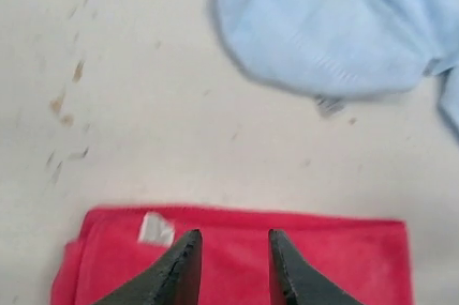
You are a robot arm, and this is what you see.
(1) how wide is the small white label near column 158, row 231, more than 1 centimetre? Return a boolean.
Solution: true
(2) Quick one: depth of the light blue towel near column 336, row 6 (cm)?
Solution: 42.9
